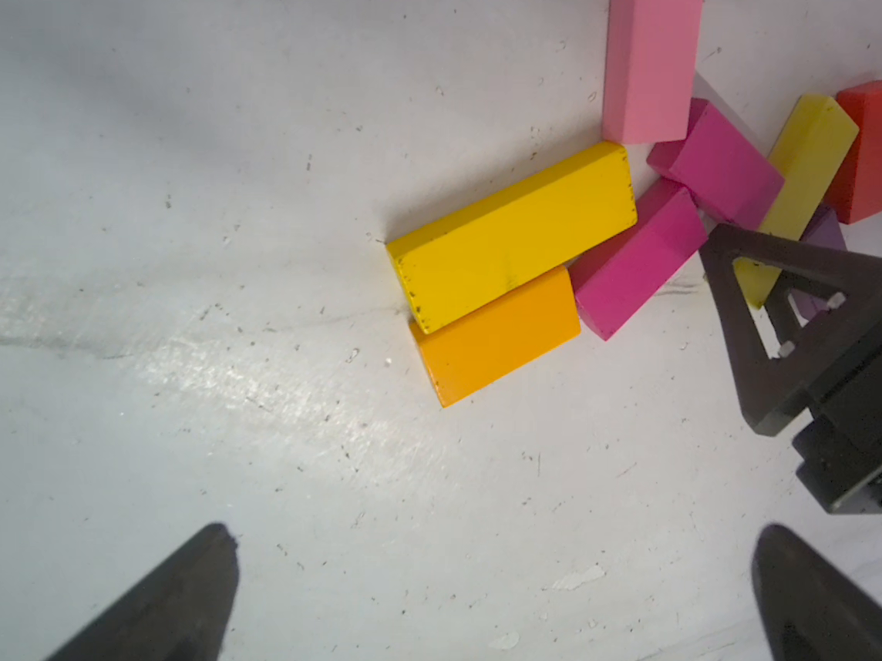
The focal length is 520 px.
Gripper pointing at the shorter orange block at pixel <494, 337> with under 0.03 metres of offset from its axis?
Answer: Yes.
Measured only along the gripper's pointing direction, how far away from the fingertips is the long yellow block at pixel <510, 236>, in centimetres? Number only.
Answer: 9.8
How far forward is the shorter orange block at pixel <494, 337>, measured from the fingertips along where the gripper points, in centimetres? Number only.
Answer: 9.1
